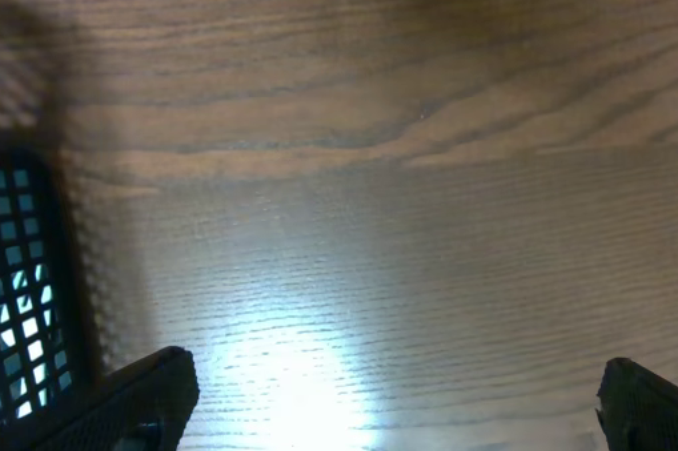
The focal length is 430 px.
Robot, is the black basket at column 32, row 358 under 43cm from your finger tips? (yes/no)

yes

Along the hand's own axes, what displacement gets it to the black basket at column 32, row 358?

left: 18.3cm, down: 7.9cm and forward: 9.6cm

